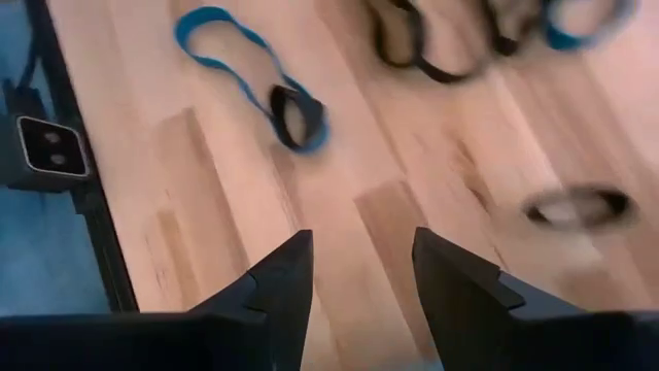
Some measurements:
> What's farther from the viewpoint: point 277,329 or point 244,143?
Point 244,143
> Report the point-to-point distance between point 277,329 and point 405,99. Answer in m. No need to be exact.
Around 0.21 m
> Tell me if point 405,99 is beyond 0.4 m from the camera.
Nope
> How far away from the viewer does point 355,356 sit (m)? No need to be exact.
Around 0.23 m
